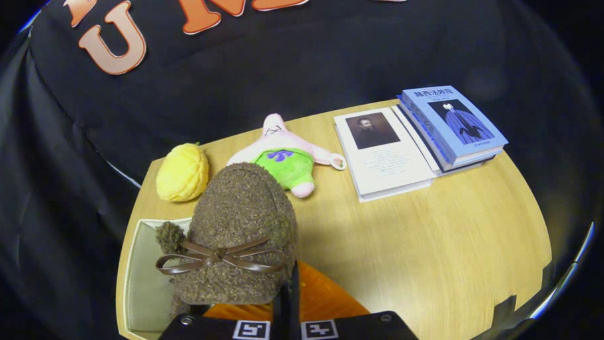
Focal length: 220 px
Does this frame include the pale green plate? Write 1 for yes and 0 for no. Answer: 0
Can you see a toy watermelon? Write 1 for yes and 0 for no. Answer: 0
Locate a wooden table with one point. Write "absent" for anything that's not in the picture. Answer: (454, 244)
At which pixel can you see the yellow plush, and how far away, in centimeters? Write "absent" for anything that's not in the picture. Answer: (182, 172), 46.3 cm
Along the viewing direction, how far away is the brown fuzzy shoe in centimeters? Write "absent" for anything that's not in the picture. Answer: 13.0 cm
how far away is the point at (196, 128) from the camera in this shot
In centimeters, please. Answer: 73.1 cm
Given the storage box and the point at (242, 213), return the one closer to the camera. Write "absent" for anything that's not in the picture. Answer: the point at (242, 213)
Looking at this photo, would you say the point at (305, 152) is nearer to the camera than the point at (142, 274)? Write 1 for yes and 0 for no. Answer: 0
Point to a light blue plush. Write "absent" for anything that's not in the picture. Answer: absent
